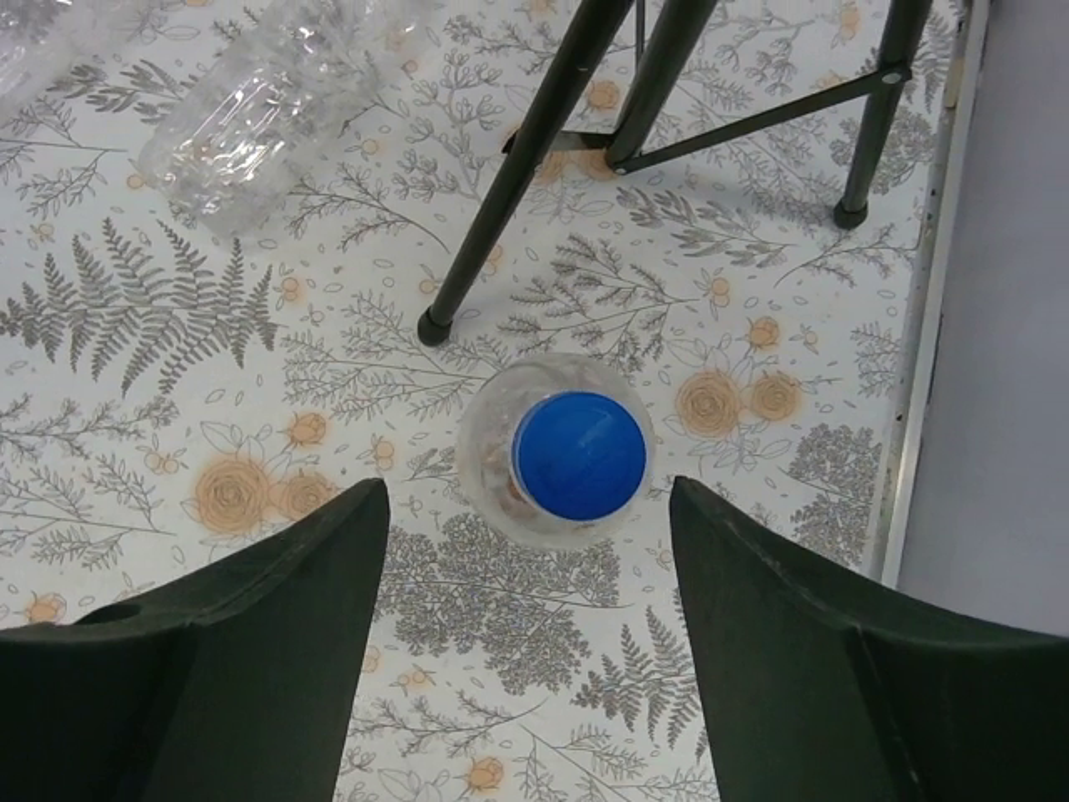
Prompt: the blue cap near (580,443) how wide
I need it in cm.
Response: Somewhere near 2.9 cm.

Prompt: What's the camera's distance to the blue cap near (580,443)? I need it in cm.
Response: About 14.6 cm from the camera.

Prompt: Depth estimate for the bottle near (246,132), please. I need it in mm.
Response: Maybe 378 mm.

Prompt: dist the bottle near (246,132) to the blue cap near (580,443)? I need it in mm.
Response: I'd say 337 mm.

